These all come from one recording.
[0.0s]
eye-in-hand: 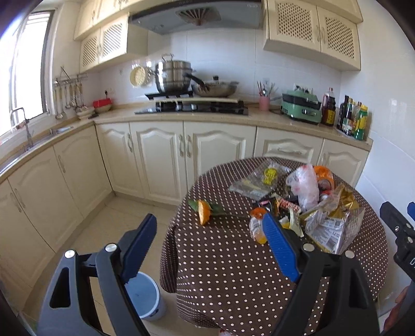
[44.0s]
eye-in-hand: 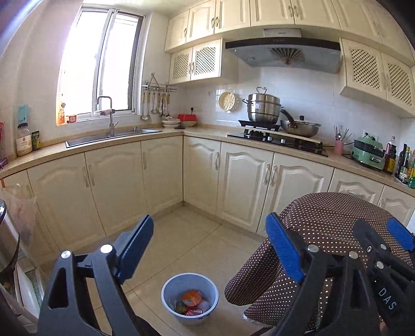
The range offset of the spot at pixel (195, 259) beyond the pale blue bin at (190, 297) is 15.4 in.
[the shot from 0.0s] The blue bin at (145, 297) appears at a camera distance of 24.2 in.
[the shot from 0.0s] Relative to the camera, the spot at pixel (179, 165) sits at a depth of 40.0 in.
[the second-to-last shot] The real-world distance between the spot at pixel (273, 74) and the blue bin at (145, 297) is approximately 69.2 in.
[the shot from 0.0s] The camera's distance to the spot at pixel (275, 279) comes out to 7.4 in.
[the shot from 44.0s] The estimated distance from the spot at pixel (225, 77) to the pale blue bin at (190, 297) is 67.5 in.
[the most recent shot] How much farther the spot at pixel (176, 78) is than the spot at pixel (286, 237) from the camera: 59.5 in.
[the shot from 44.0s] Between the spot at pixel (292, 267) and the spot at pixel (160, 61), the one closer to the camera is the spot at pixel (292, 267).
